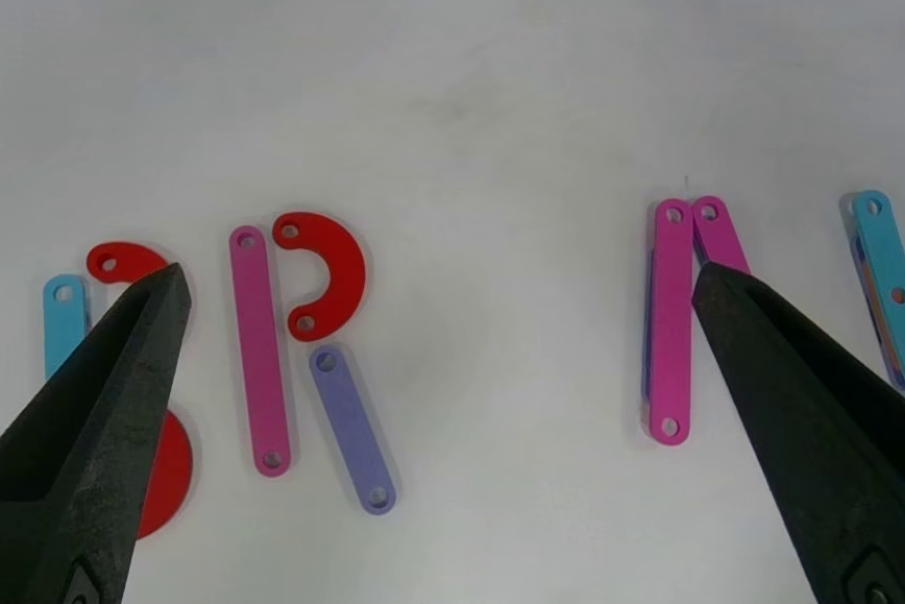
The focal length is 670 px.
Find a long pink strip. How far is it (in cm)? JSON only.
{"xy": [674, 235], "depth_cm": 35.8}
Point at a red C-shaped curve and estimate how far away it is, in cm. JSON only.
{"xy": [312, 232], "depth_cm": 35.8}
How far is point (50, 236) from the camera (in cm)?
35.6
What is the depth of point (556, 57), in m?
0.392
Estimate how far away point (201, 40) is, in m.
0.387
